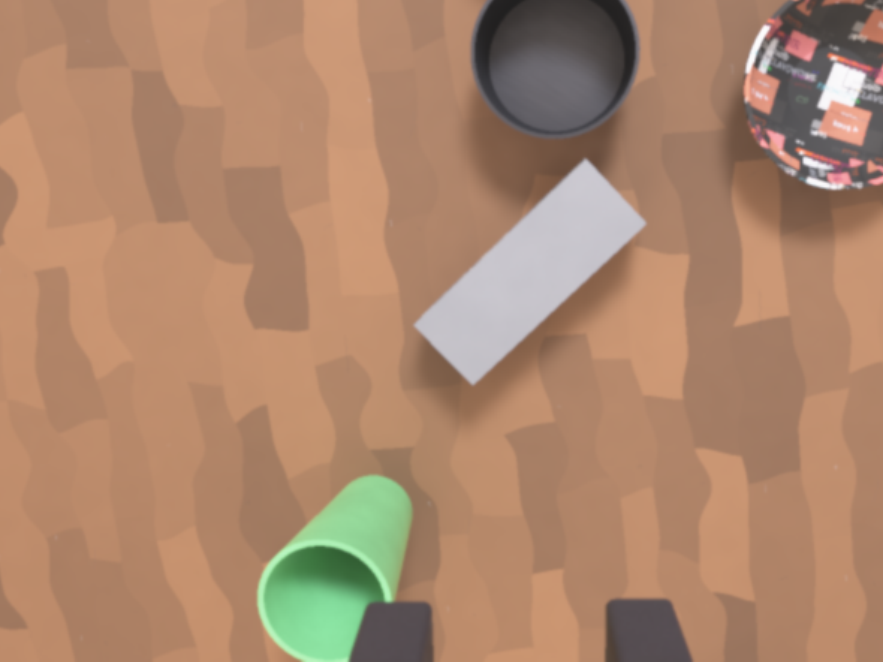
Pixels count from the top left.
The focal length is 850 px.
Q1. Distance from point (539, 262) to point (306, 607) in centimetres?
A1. 22.9 cm

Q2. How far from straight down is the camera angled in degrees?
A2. 15°

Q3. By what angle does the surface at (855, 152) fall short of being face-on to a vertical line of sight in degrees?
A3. 40°

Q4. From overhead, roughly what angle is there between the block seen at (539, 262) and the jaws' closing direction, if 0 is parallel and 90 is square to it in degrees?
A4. 43°

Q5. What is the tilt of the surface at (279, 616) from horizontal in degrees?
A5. 85°

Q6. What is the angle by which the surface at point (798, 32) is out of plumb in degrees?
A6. 51°

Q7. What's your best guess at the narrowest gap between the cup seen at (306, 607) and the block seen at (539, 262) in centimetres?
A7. 9.1 cm

